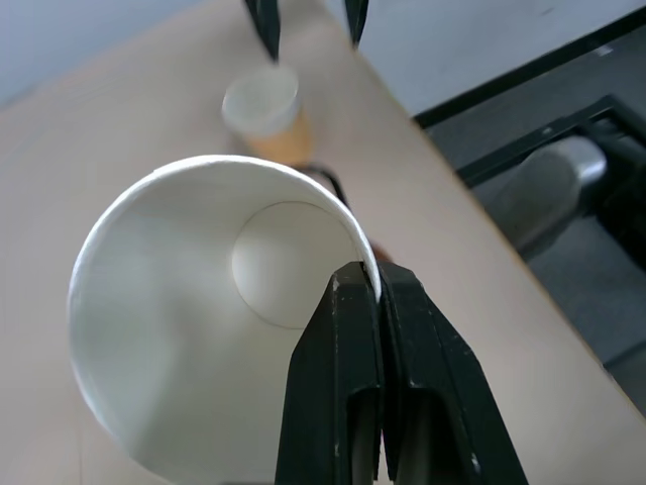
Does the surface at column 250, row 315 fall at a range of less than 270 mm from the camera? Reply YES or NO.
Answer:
YES.
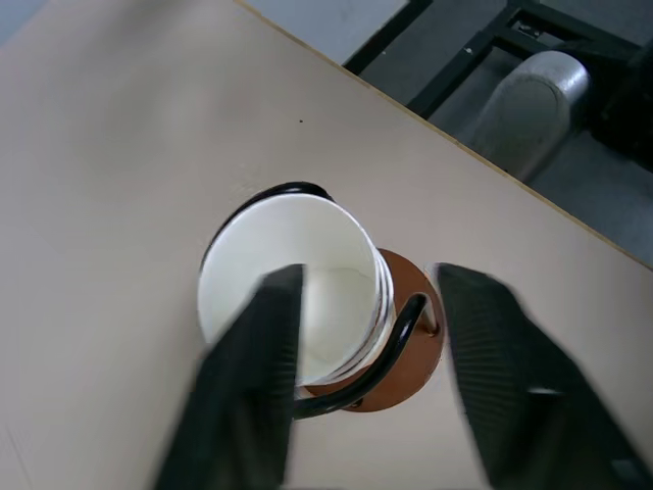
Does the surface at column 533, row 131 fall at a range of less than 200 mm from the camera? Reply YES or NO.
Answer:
NO.
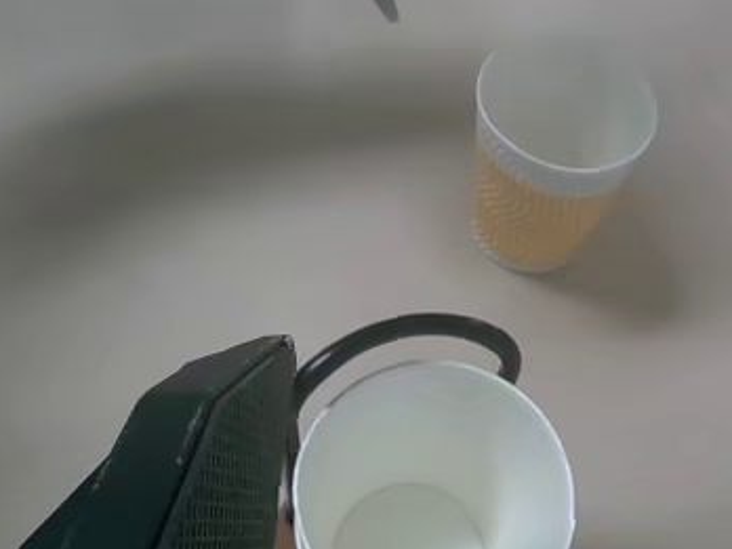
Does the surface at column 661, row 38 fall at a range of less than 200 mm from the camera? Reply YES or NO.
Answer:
NO.
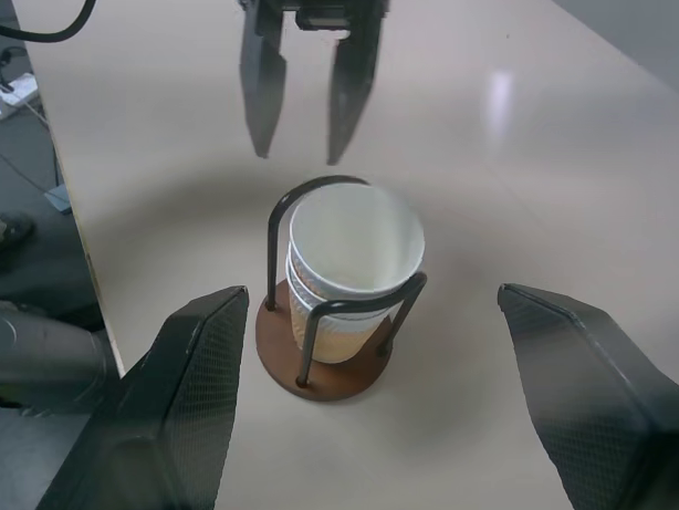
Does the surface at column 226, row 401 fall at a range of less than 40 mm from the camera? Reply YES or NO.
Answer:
NO.
